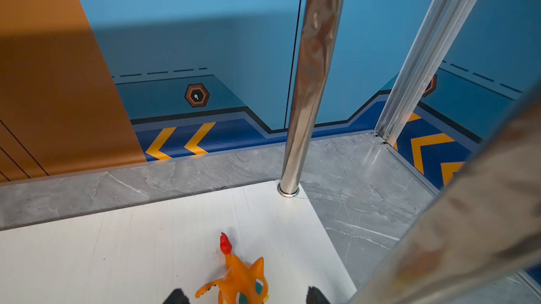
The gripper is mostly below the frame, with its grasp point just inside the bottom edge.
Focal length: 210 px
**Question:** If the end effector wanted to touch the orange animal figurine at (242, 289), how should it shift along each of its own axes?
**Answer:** 0.1 centimetres left / 4.9 centimetres down / 4.1 centimetres forward

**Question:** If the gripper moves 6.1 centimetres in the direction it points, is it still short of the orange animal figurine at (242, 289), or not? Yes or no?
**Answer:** no

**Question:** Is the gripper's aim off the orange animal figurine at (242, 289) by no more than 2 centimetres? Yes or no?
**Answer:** no

